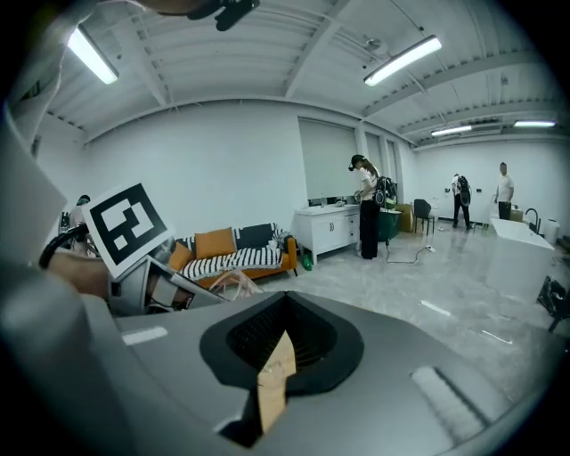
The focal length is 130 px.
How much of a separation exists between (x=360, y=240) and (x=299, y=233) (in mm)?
1092

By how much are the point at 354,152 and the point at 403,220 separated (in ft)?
6.50

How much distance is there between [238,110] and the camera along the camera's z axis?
1693 mm

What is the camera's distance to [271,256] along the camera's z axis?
1.51 meters

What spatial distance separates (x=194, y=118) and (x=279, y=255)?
239.3cm

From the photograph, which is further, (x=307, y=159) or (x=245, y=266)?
(x=307, y=159)

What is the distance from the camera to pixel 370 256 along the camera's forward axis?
1.80m

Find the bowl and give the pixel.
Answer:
(223, 286)

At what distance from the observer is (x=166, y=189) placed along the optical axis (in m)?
1.53

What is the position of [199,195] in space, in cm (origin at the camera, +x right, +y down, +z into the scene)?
(-126.3, -45.0, 171.5)

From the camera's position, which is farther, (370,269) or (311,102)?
(311,102)

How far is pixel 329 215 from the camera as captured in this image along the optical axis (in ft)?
6.21

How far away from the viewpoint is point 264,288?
1.50 m

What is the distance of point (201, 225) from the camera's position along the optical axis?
177.9 centimetres

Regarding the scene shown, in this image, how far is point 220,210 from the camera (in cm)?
184.5

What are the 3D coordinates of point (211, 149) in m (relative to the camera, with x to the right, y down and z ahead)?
(-1.109, -1.145, 1.675)

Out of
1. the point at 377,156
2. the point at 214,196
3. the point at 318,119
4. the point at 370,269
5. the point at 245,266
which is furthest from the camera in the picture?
the point at 377,156

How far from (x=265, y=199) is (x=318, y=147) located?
1.50 metres
